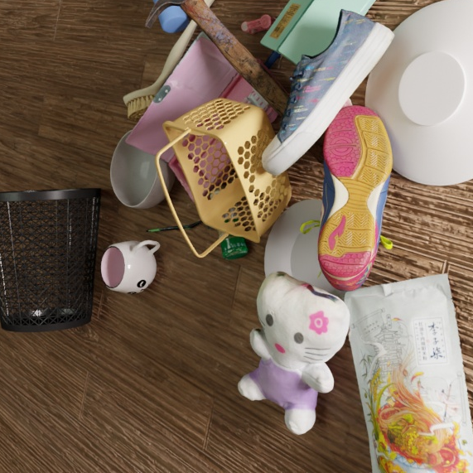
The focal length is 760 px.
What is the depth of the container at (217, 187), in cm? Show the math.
Endpoints: (210, 100), (256, 242)
Physical size ≈ 20.6 cm
Size in pixels = √((256 − 210)² + (242 − 100)²) = 149 px
Depth = focal length × physical size ÷ size in pixels = 760 × 20.6 ÷ 149 = 105.1 cm
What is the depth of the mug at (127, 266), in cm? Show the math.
Endpoints: (100, 266), (157, 266)
Physical size ≈ 9.5 cm
Size in pixels = 157 − 100 = 57 px
Depth = focal length × physical size ÷ size in pixels = 760 × 9.5 ÷ 57 = 126.7 cm
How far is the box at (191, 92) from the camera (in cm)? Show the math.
Endpoints: (128, 143), (223, 56)
Physical size ≈ 19.7 cm
Size in pixels = √((223 − 128)² + (143 − 56)²) = 129 px
Depth = focal length × physical size ÷ size in pixels = 760 × 19.7 ÷ 129 = 116.1 cm
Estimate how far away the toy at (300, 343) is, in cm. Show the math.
Endpoints: (327, 292), (289, 430)
Physical size ≈ 18.8 cm
Size in pixels = √((327 − 289)² + (430 − 292)²) = 143 px
Depth = focal length × physical size ÷ size in pixels = 760 × 18.8 ÷ 143 = 99.9 cm
